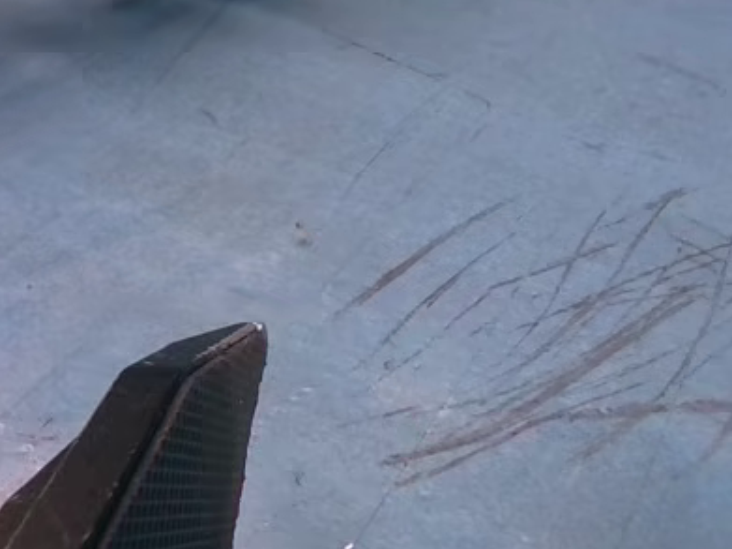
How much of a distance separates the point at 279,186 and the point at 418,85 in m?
0.06

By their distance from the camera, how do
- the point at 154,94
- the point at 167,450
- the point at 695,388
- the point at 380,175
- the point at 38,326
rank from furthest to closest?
the point at 154,94
the point at 380,175
the point at 38,326
the point at 695,388
the point at 167,450

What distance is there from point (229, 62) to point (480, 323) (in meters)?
0.14

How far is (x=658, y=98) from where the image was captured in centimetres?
21.5

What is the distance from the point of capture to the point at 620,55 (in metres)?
0.23

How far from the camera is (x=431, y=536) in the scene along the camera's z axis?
0.13m

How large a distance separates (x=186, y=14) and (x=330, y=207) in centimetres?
12.5

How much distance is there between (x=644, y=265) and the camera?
0.540ft

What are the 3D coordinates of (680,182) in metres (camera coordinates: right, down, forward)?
(0.081, -0.024, 0.185)

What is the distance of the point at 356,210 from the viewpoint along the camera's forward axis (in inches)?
7.43

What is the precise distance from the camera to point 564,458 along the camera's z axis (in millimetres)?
133

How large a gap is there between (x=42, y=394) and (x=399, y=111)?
0.12 m

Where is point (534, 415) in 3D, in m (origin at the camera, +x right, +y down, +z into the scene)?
(0.032, 0.027, 0.140)

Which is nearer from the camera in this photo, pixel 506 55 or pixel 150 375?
pixel 150 375

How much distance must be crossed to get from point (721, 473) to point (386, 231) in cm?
9.2

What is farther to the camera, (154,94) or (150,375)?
(154,94)

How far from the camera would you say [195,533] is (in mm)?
78

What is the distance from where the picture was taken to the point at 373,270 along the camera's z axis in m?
0.17

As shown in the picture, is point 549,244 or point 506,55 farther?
point 506,55

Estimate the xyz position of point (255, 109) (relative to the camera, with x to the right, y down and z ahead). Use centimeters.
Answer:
(-3.3, -5.0, 22.6)

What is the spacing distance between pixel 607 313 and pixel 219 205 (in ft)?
0.33

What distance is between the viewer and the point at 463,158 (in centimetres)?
19.9

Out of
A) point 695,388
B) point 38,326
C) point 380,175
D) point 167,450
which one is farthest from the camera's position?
point 380,175
